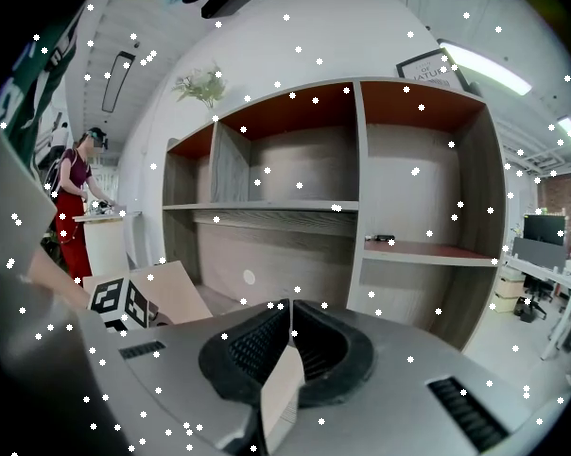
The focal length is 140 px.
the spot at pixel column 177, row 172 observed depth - 18.9 inches
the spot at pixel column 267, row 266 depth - 16.2 inches
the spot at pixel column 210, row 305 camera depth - 17.2 inches
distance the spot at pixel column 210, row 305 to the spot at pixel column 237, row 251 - 8.9 inches
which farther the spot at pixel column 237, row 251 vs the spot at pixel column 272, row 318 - the spot at pixel column 237, row 251
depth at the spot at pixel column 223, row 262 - 19.5 inches
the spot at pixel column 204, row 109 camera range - 20.5 inches
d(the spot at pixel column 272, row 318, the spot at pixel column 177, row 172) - 25.4 inches
